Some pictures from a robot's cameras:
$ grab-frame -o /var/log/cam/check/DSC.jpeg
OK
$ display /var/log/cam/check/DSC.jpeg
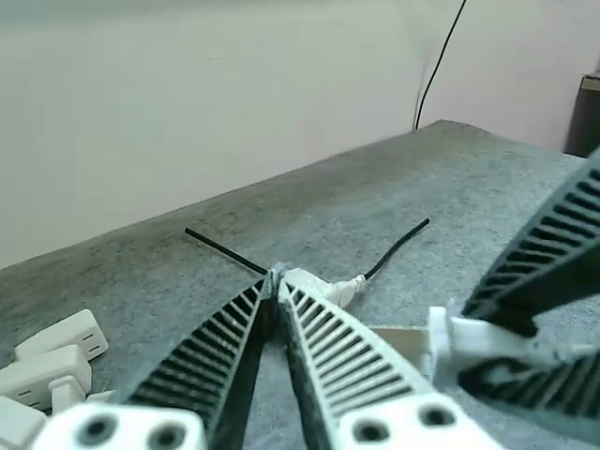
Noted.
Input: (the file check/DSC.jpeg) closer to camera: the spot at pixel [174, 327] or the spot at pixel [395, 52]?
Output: Closer: the spot at pixel [174, 327]
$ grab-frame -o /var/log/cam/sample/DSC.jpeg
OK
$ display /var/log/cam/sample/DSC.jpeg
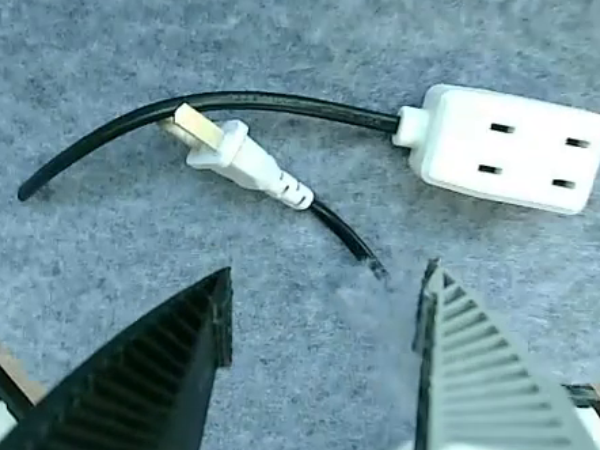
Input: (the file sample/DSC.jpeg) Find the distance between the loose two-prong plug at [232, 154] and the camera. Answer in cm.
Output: Depth: 18.6 cm.
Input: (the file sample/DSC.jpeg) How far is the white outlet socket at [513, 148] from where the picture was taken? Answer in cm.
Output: Its depth is about 18.7 cm.
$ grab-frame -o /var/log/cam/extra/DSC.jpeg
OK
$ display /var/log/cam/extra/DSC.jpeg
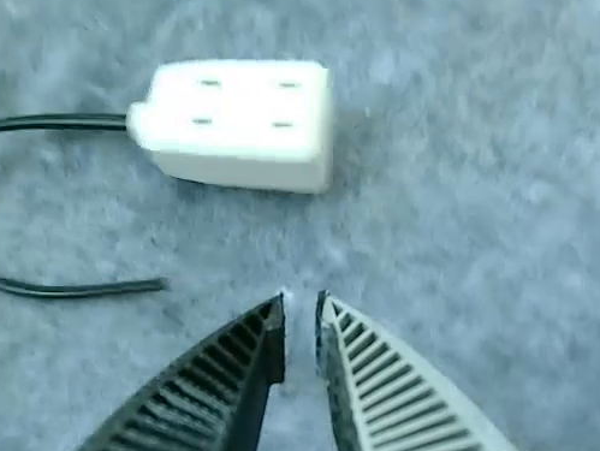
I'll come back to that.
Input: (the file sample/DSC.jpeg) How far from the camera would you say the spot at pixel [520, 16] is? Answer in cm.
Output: About 17.8 cm.
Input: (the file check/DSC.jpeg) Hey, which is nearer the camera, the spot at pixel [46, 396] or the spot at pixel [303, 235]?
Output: The spot at pixel [46, 396] is nearer.
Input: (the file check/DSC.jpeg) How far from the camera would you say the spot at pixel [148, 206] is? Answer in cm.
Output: 45.9 cm, roughly.
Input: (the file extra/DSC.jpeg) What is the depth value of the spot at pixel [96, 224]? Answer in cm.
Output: 17.2 cm, roughly.
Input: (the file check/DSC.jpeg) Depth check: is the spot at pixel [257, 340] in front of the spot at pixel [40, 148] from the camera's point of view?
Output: Yes
